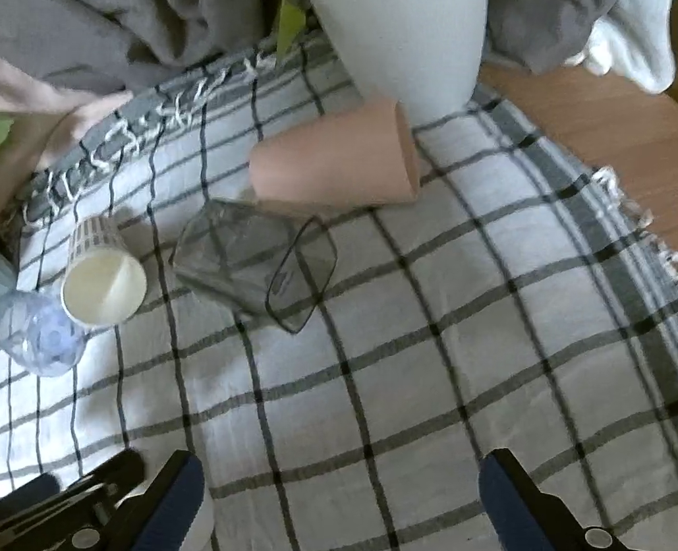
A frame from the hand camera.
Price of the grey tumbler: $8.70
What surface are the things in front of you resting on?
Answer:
They are on a white cloth with a dark checked pattern.
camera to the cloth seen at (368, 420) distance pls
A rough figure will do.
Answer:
22 cm
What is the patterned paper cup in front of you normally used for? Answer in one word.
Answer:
Drinking
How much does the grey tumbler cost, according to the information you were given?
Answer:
It costs $8.70.
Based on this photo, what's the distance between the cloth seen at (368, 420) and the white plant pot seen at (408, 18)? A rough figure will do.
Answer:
27 cm
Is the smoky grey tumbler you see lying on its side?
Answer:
Yes, it is.
